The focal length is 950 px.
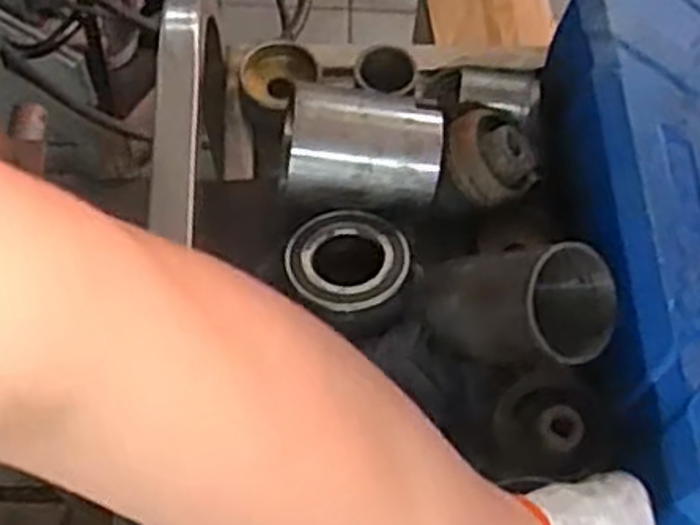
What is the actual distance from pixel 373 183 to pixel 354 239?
40 millimetres

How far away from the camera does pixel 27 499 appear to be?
1220mm

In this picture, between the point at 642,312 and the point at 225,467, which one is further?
the point at 642,312

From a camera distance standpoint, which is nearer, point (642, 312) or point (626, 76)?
point (642, 312)

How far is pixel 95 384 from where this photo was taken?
8.79 inches

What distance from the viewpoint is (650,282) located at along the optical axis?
55.6 centimetres

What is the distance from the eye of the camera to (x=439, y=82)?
29.53 inches

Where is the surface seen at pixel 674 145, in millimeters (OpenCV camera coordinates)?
(202, -73, 592)

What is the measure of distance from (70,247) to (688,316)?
1.347 feet

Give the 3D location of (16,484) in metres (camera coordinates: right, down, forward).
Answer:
(-0.429, 0.286, 1.218)

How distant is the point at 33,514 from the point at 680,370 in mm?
951

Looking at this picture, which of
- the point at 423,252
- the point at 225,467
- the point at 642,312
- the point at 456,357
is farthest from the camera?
the point at 423,252

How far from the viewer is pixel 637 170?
0.581 metres

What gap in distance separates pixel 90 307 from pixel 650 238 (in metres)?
0.417

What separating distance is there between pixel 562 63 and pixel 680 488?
35.1 centimetres

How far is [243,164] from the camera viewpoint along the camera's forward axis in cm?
74.6

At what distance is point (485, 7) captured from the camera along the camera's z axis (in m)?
1.385

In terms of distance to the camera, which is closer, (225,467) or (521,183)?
(225,467)

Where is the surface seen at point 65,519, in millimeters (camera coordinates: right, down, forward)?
(-370, 335, 1232)

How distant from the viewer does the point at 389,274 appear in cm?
61.0

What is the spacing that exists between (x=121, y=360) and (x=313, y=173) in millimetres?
412

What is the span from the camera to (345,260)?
628 mm

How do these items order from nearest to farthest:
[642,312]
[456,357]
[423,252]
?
[642,312], [456,357], [423,252]
